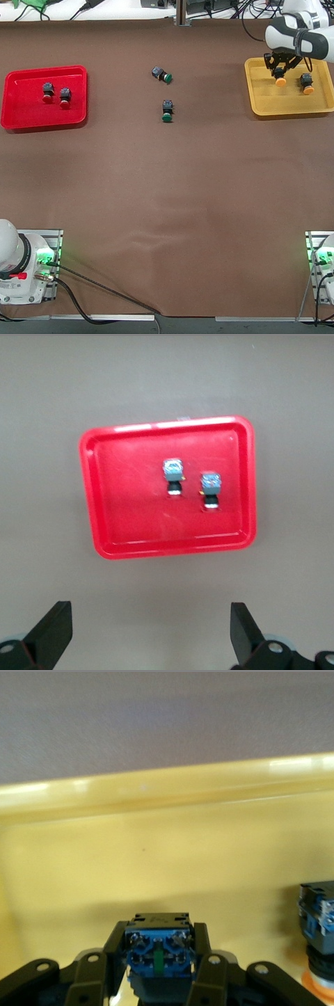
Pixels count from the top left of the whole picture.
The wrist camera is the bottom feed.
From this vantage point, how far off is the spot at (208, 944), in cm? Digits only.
13.2
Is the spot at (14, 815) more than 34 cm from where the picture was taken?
Nope
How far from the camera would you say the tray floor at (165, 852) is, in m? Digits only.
0.182
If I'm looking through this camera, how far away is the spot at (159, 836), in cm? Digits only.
18.0
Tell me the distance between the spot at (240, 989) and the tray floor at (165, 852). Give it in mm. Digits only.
98
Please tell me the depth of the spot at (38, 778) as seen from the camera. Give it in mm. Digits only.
169
